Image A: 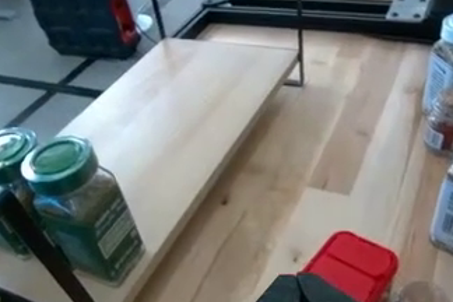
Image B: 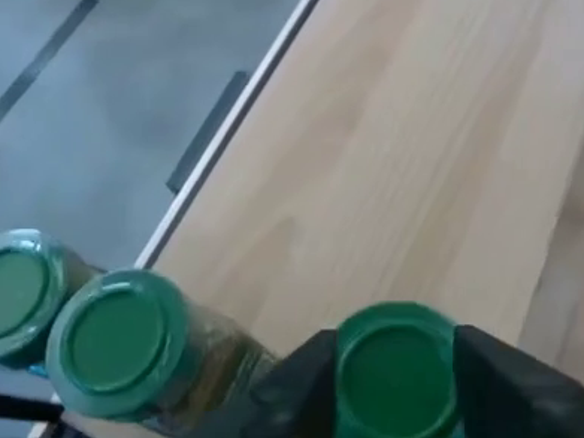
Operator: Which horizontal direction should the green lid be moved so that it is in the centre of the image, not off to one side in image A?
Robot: right
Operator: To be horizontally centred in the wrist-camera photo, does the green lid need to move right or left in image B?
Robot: right
